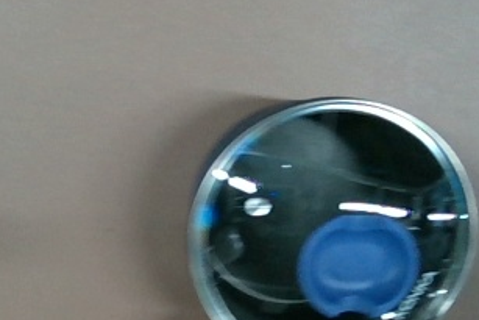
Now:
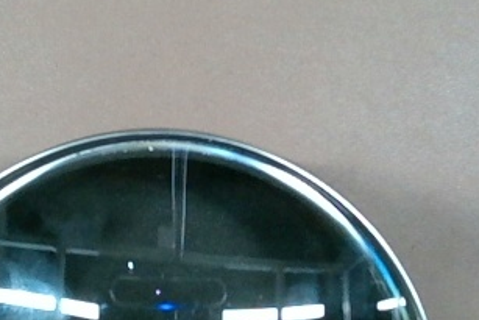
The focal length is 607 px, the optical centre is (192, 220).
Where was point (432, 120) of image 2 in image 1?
[469, 106]
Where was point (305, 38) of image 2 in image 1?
[406, 46]
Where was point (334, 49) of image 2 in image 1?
[422, 55]
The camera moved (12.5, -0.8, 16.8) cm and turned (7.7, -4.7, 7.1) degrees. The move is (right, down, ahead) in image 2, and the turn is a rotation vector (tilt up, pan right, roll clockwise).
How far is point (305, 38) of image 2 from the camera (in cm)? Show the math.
Match in image 1: (406, 46)
Lens distortion: small
With the camera's turn undone = (406, 46) rotated by (-7.7, 4.7, -7.1) degrees = (437, 100)
Shift in x = 437 - 305 = 132 px
Pixels from centre = 437 - 192 = 245 px
Depth = (focal length × move right - pixels from centre × move ahead) / shift = (607 × 12.5 - 245 × 16.8) / 132 = (7587.5 - 4116) / 132 = 3471.5 / 132 = 26.3 cm
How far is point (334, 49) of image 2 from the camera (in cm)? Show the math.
Match in image 1: (422, 55)
Lens distortion: small
With the camera's turn undone = (422, 55) rotated by (-7.7, 4.7, -7.1) degrees = (455, 106)
Shift in x = 455 - 334 = 121 px
Pixels from centre = 455 - 192 = 263 px
Depth = (focal length × move right - pixels from centre × move ahead) / shift = (607 × 12.5 - 263 × 16.8) / 121 = (7587.5 - 4418.4) / 121 = 3169.1 / 121 = 26.2 cm
